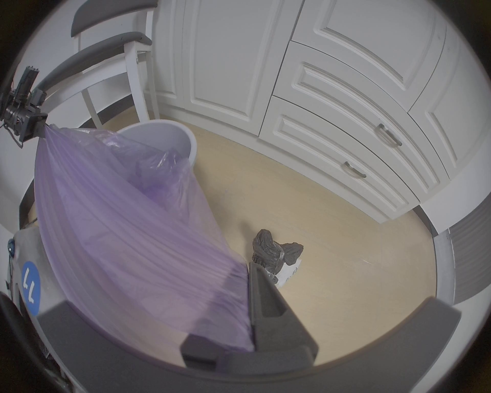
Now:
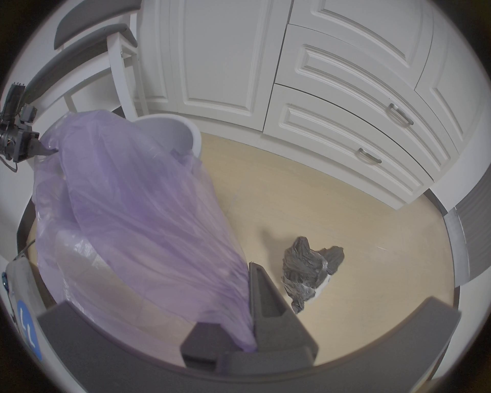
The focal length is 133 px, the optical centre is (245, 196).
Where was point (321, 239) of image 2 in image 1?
[295, 238]
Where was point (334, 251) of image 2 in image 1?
[292, 246]
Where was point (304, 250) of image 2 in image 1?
[267, 241]
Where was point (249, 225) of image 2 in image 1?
[234, 217]
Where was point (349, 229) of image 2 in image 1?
[325, 233]
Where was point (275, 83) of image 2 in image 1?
[273, 95]
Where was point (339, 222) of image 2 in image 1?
[316, 226]
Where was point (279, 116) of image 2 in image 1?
[273, 125]
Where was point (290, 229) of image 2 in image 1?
[269, 225]
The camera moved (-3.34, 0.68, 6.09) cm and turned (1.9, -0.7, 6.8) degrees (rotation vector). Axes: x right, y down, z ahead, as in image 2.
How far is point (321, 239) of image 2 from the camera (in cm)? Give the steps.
In image 1: (295, 238)
Lens distortion: too large to triangulate
Depth ~ 34.6 cm
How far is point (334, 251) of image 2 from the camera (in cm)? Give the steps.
In image 1: (292, 246)
Lens distortion: too large to triangulate
Depth ~ 17.9 cm
